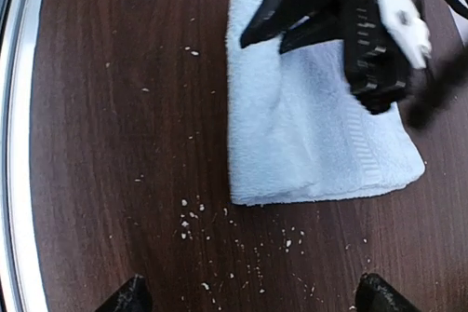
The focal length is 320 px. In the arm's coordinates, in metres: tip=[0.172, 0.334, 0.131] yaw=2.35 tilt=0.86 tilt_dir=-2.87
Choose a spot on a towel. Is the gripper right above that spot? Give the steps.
Towel: pixel (292, 137)
Going straight down, the gripper lands at: (165, 257)
Offset right in the picture ≈ 0.068 m
Offset up in the picture ≈ 0.079 m
Picture right, in the arm's axes = (cos(yaw), sin(yaw)) = (cos(2.35), sin(2.35)) = (-0.703, 0.711)
Picture up, in the arm's axes = (-sin(yaw), cos(yaw)) = (-0.711, -0.703)
Move = offset right × picture right + offset up × picture up = 0.068 × (-0.703, 0.711) + 0.079 × (-0.711, -0.703) = (-0.104, -0.007) m
Target = tip + move = (0.172, 0.334) + (-0.104, -0.007) = (0.068, 0.327) m
Distance to move = √((-0.104)² + (-0.007)²) = 0.104 m
Lined up (within 0.02 m)? 0.104 ≥ 0.02, so no
